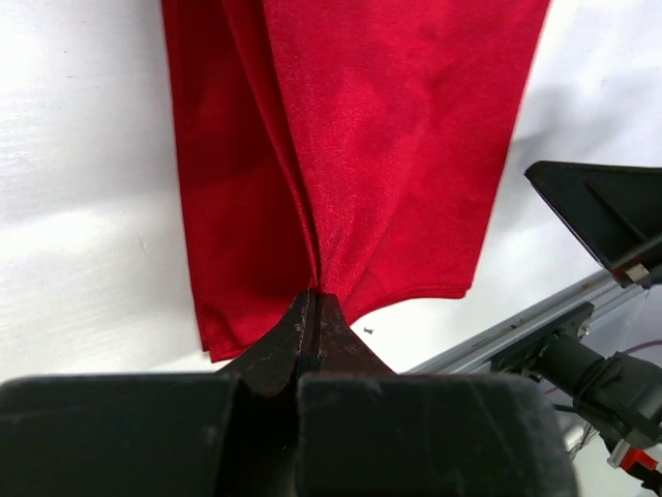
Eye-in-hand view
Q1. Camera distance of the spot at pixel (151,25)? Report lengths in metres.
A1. 0.157 m

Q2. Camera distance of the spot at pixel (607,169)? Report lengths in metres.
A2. 0.239 m

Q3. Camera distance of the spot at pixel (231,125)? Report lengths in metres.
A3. 0.185 m

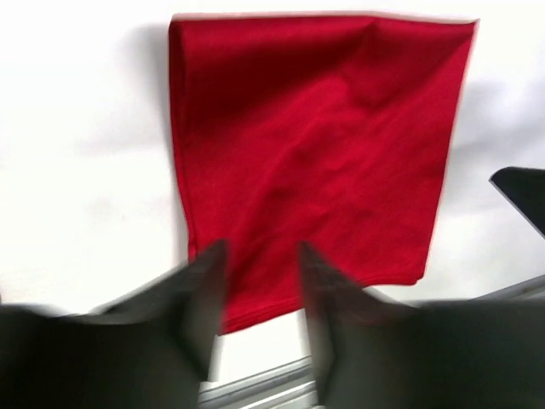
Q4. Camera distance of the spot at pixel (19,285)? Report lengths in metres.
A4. 0.203 m

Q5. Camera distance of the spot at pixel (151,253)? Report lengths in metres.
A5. 0.230 m

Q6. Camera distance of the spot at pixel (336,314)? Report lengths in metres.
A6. 0.066 m

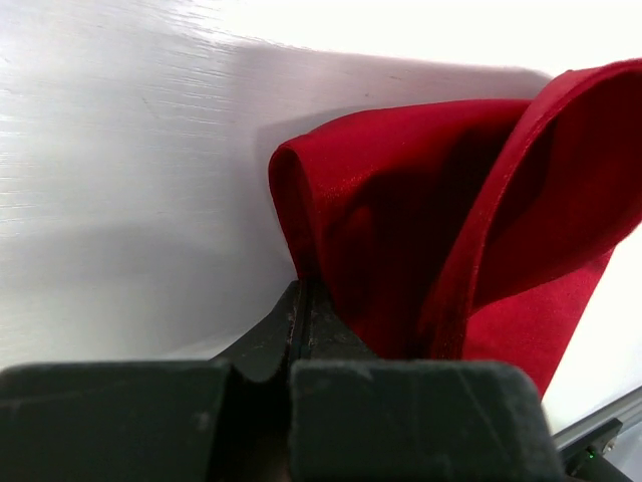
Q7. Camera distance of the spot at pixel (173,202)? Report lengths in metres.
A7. 0.112 m

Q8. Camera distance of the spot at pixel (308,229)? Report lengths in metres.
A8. 0.133 m

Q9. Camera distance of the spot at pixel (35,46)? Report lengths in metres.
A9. 0.083 m

